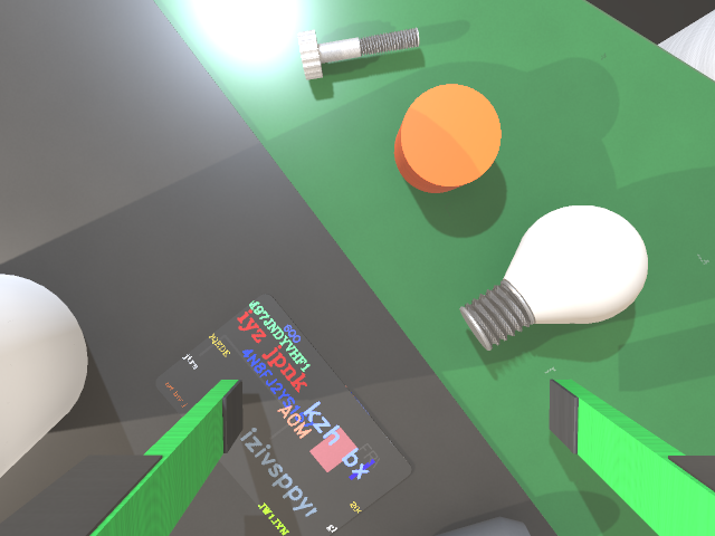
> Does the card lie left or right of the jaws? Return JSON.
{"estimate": "left"}
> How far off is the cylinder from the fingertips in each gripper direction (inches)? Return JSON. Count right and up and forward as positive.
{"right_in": 0.6, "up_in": 3.3, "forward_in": -0.5}
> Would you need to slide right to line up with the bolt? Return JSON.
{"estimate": false}
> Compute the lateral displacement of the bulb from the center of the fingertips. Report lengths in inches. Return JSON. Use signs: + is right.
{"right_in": 1.8}
